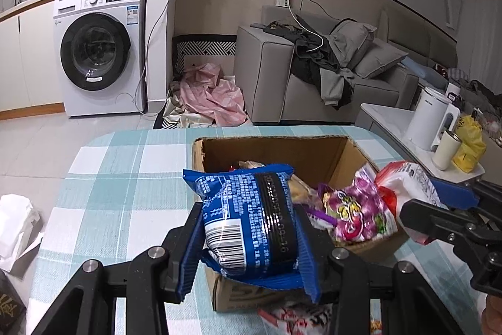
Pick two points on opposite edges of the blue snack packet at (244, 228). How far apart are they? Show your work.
Actual size ≈ 4.2 cm
Endpoints: (205, 231), (294, 225)
Apparent size = √((294 − 205)² + (231 − 225)²) = 89 px
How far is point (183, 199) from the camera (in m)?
0.300
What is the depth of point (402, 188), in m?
0.118
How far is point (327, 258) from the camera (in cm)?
7.8
